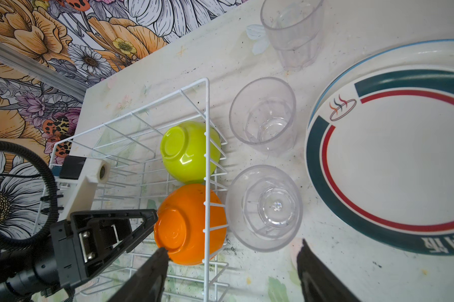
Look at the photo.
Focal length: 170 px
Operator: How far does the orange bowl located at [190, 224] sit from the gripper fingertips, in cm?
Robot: Approx. 14.7 cm.
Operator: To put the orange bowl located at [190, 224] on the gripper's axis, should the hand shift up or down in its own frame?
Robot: Down.
